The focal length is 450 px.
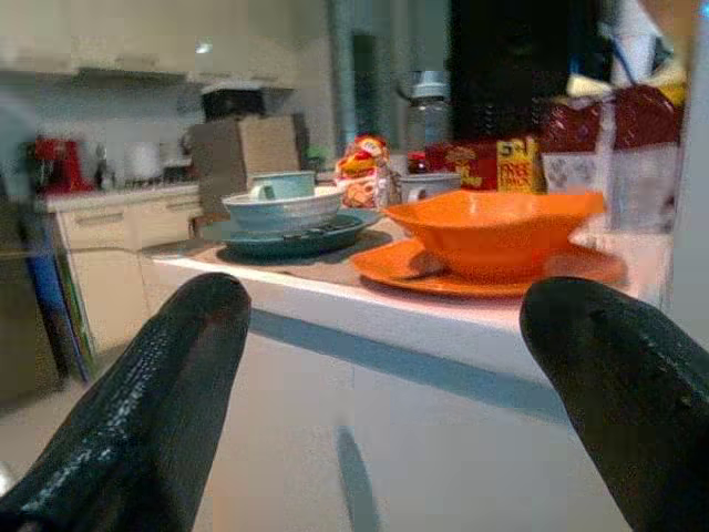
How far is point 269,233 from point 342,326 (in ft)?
0.67

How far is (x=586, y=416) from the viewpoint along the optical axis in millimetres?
81

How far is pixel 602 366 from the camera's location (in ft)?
0.24

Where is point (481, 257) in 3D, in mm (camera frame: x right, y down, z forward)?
(99, -3, 351)

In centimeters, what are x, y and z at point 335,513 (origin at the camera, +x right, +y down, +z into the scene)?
(-2.1, 27.1, 48.1)

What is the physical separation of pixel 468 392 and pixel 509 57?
2.235ft

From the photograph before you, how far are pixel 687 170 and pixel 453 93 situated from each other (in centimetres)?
70.7

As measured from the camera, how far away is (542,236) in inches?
12.86

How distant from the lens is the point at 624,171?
1.707 ft

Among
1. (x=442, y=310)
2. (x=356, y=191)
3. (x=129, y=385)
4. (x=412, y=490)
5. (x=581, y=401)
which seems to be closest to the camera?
(x=129, y=385)

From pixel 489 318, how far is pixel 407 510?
0.22 meters

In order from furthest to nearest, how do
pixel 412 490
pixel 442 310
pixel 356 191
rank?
pixel 356 191 > pixel 412 490 > pixel 442 310

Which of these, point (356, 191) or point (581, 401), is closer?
point (581, 401)

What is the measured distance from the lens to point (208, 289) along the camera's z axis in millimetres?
89

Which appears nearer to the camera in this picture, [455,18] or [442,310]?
[442,310]

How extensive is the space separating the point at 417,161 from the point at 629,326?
2.354ft

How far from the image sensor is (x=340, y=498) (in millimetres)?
468

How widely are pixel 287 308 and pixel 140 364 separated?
14.18 inches

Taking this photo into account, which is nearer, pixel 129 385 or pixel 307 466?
pixel 129 385

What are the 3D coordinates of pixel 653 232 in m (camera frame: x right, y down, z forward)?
(0.339, -0.034, 0.508)

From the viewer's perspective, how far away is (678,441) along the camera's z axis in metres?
0.06

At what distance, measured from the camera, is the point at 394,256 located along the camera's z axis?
0.46 m

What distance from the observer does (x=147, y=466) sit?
56mm
